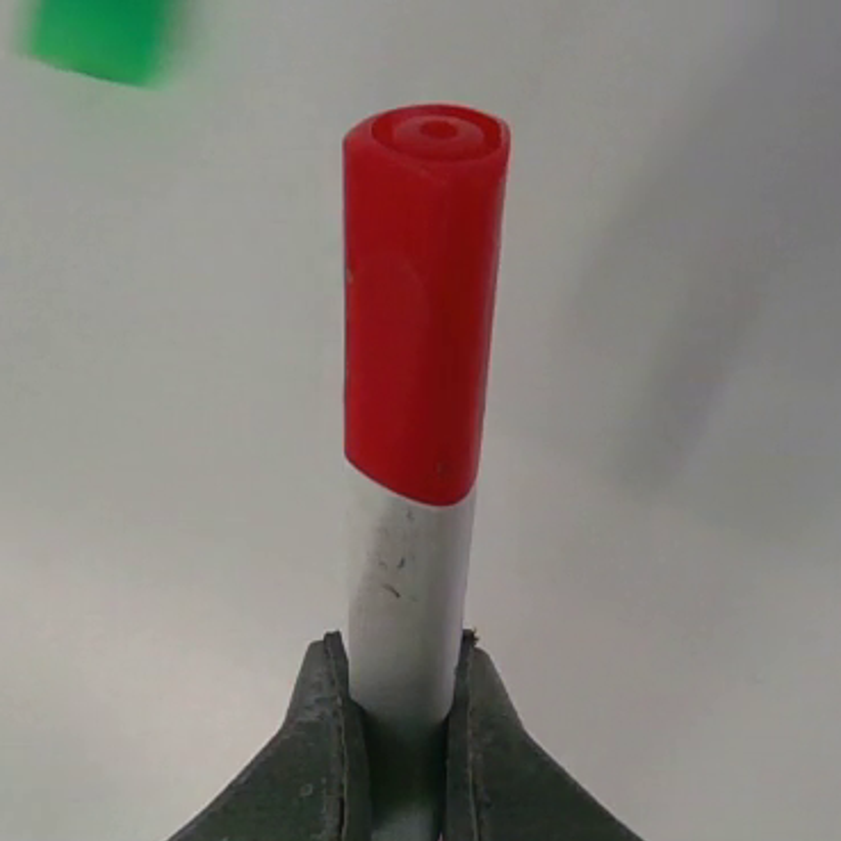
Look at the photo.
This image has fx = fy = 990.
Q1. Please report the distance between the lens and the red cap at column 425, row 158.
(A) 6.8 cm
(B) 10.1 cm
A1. (A)

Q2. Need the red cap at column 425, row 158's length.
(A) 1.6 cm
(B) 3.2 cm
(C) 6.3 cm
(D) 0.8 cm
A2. (B)

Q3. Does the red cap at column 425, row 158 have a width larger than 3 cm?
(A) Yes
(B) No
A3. (B)

